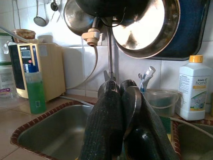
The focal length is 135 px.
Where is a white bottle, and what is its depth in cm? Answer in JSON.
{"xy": [194, 90], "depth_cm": 44.0}
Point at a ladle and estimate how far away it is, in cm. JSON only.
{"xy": [40, 18], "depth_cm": 74.2}
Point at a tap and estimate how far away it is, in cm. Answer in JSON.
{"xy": [109, 53], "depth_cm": 60.7}
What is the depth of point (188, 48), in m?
0.469
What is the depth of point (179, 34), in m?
0.460
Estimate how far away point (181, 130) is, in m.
0.467
